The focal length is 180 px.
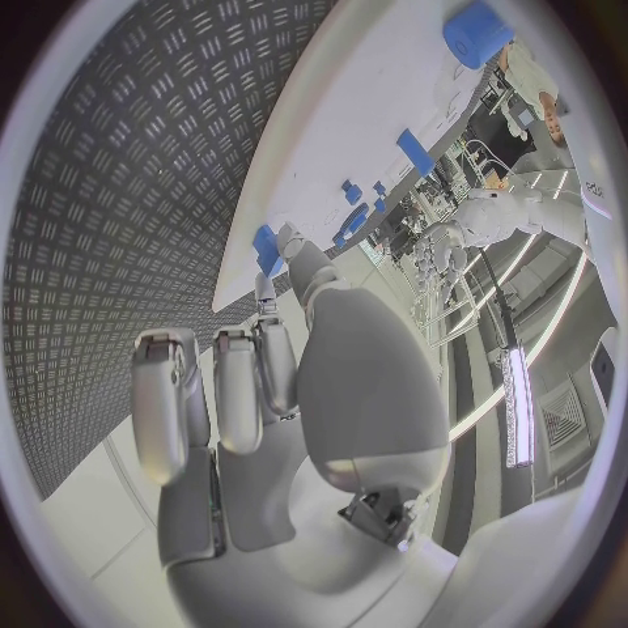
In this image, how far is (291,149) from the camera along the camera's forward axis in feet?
0.218

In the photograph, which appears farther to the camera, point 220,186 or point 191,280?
point 191,280

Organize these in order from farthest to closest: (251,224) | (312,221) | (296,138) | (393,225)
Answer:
(393,225), (312,221), (251,224), (296,138)

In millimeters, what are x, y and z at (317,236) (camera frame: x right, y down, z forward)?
(13, -86, 234)

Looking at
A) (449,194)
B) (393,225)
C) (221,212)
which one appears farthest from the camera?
(393,225)

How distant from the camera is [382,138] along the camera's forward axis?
4.06 inches

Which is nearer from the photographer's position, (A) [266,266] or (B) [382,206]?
(A) [266,266]

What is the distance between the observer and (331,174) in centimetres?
10.4

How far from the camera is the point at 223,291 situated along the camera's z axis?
0.153 m

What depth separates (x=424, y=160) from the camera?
0.371ft

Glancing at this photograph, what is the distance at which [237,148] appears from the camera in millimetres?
66

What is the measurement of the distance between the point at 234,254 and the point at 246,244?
0.036 feet

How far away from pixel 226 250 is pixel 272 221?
0.125 ft

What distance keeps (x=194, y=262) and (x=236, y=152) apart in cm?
6.4

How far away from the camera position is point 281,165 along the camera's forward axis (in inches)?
2.84

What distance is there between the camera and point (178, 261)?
0.293 ft

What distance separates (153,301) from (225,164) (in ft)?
0.280

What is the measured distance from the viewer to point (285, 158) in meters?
0.070

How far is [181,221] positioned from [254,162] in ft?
0.148

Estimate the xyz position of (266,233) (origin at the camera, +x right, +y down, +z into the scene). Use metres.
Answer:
(-0.029, -0.046, 0.118)

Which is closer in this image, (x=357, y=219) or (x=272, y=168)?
(x=272, y=168)

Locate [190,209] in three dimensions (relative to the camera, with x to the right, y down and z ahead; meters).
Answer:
(-0.059, -0.042, 0.072)
